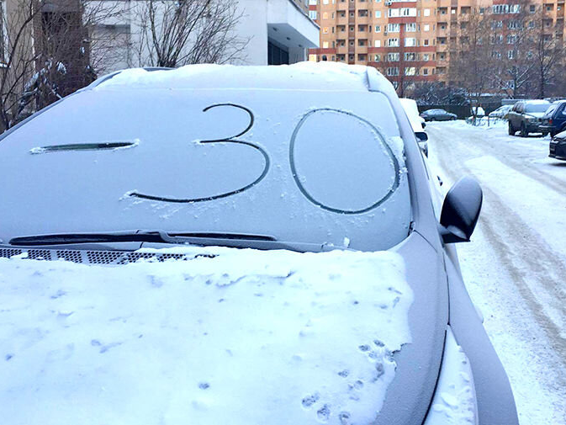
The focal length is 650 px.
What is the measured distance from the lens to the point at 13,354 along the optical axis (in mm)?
1668

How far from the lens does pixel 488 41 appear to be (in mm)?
49970

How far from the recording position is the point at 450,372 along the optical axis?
168 cm

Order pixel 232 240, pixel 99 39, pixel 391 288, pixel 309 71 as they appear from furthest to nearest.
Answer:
1. pixel 99 39
2. pixel 309 71
3. pixel 232 240
4. pixel 391 288

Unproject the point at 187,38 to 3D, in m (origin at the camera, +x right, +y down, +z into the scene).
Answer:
(-1.98, -3.64, 13.78)

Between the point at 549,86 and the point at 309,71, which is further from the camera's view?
the point at 549,86

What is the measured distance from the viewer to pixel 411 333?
174 centimetres

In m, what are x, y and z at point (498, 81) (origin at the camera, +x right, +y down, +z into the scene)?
(19.43, -11.85, 58.16)

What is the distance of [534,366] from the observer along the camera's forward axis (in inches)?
151

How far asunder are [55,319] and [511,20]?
62652 millimetres

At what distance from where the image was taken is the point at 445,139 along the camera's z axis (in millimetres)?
26500

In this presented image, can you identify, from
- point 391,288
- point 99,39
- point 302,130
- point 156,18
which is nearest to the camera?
point 391,288

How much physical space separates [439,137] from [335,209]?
26564 mm

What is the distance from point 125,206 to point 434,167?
1347cm

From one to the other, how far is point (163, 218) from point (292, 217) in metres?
0.47

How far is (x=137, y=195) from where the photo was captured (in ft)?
8.24

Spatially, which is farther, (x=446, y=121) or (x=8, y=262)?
(x=446, y=121)

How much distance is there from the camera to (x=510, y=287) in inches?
217

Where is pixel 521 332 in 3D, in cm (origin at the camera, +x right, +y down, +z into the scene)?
(163, 83, 441)

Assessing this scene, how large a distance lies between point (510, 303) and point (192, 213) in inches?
137

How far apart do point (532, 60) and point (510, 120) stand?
27.8m

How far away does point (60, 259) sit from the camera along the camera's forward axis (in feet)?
7.21

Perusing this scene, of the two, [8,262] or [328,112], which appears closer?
[8,262]
